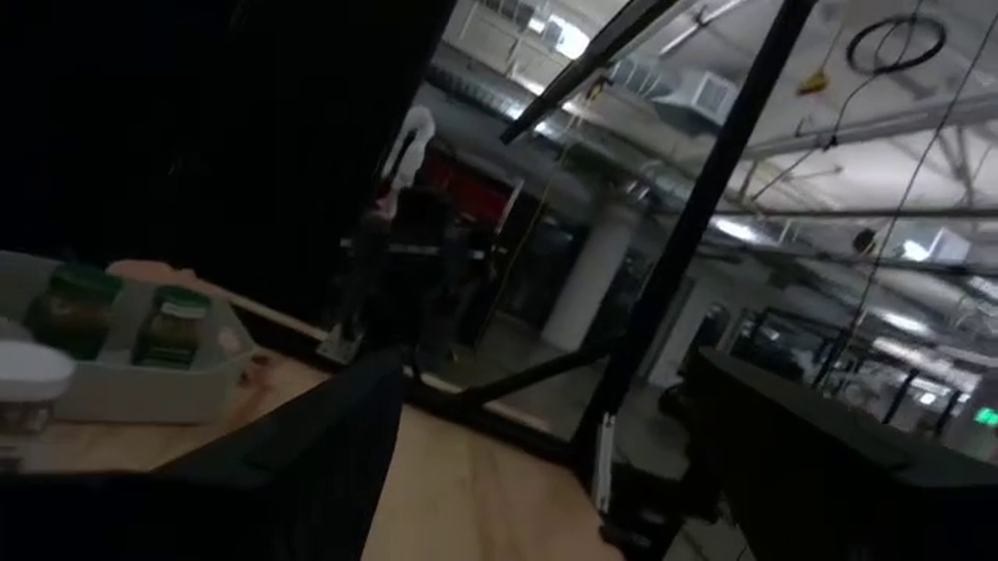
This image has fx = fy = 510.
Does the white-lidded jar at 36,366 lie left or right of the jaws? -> Left
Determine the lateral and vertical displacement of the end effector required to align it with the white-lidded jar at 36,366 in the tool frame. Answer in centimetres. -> 25.5 cm to the left, then 7.5 cm down
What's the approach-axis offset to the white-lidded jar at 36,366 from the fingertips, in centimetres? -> 13.4 cm
